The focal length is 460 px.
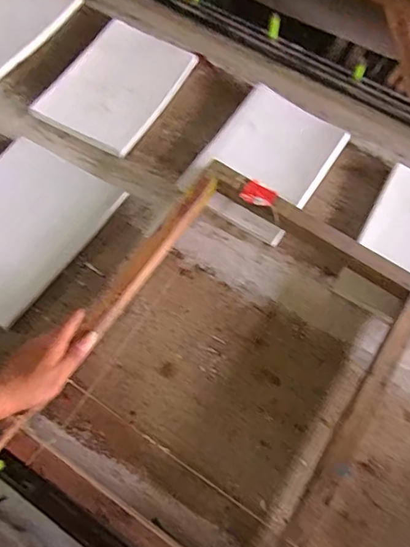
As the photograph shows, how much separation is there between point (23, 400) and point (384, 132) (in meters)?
0.750

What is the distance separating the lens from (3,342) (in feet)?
2.203

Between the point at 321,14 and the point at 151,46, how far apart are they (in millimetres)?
788

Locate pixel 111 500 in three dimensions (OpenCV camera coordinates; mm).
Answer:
(-114, 280, 584)

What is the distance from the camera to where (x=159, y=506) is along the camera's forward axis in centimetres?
60.4

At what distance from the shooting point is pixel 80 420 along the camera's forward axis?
0.631 meters

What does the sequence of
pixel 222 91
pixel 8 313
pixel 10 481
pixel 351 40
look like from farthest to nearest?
pixel 351 40
pixel 222 91
pixel 8 313
pixel 10 481

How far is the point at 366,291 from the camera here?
0.696m

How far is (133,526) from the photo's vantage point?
22.45 inches

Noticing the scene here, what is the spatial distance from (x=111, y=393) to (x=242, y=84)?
0.609 metres

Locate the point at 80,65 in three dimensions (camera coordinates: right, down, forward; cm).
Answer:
(-22.2, -37.6, 82.5)

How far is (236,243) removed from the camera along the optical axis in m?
0.744

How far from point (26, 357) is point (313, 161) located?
21.35 inches

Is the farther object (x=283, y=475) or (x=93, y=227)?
(x=93, y=227)

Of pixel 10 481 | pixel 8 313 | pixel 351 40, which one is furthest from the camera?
pixel 351 40

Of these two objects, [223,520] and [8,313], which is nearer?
[223,520]

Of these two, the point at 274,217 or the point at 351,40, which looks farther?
the point at 351,40

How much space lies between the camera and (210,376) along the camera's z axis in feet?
2.188

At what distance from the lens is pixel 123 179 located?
770 millimetres

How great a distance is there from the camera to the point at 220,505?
1.989 ft

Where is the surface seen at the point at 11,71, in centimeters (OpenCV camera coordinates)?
(-35.6, -37.6, 85.8)

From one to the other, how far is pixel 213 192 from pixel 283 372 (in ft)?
0.995

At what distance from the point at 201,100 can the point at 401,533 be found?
0.742m
